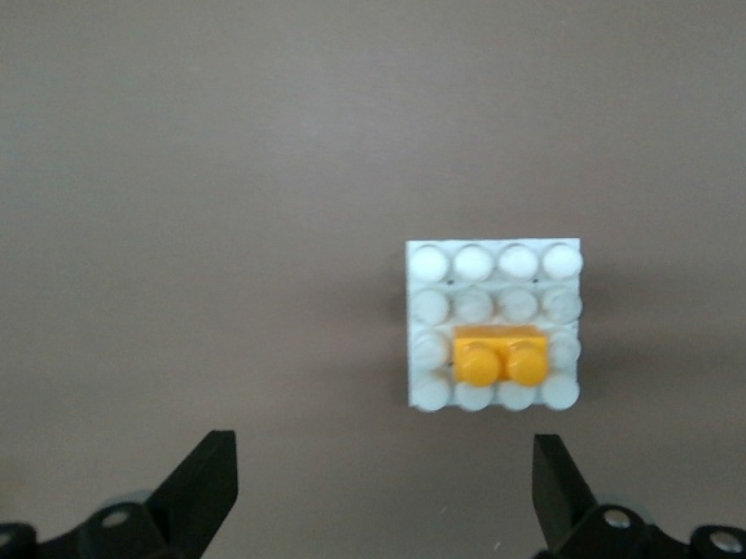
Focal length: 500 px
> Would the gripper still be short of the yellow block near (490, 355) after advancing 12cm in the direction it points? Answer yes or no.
Yes
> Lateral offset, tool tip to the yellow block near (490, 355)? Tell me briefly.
About 5.7cm to the right.
